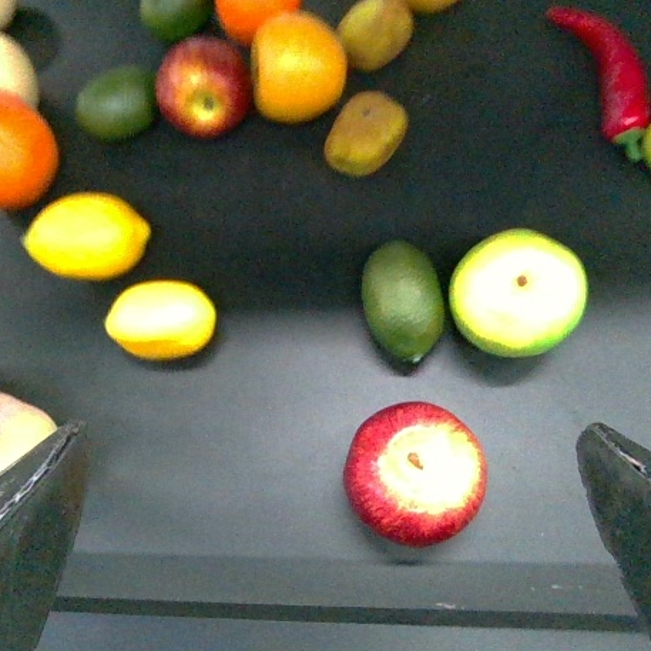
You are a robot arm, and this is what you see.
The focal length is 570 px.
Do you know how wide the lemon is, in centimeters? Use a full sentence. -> The estimated width of the lemon is 7.8 cm.
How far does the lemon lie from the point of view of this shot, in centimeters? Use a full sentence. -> Measured from the camera, the lemon is 42.1 cm away.
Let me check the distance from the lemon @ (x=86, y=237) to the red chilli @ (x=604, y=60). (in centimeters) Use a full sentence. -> The lemon and the red chilli sit about 43.8 cm from each other.
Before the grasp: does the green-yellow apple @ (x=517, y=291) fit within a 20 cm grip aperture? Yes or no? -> Yes.
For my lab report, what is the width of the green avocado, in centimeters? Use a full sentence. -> To grasp the green avocado, the gripper must open about 5.5 cm.
